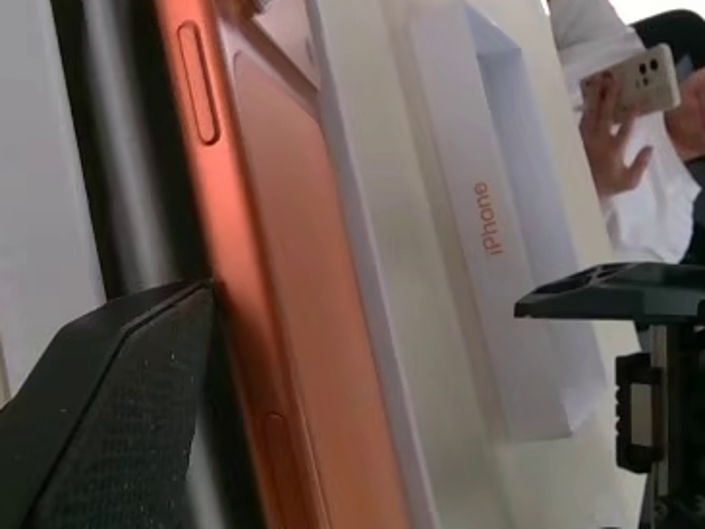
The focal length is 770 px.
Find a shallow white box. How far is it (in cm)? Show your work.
Location: (549, 377)
Opposite edges: (457, 2), (565, 434)
Apparent span = sqrt((565 - 457)^2 + (434 - 2)^2) = 445 px
Physical span ≈ 19.1 cm
Distance from the camera = focal length * physical span / apparent span = 770 * 19.1 / 445 = 33.0 cm
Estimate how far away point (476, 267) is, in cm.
32.0
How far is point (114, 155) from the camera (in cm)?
11.4
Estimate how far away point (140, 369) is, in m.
0.076
